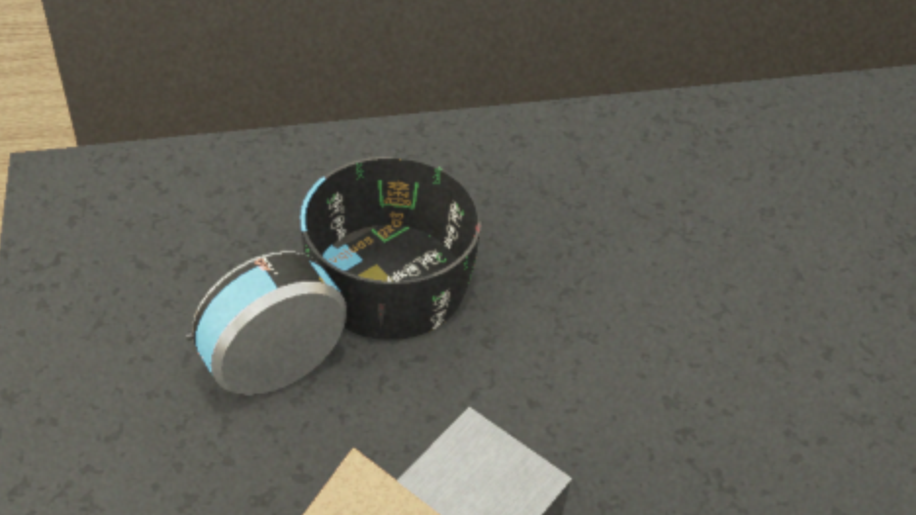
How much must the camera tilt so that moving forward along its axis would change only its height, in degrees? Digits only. 43
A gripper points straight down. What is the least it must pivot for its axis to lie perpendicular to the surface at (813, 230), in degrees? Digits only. 0
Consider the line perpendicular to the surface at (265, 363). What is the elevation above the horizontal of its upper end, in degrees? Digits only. 0
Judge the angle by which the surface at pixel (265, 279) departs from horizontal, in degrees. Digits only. 2
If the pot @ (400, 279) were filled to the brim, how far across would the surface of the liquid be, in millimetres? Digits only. 106
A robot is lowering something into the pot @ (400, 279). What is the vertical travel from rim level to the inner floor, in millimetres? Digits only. 57
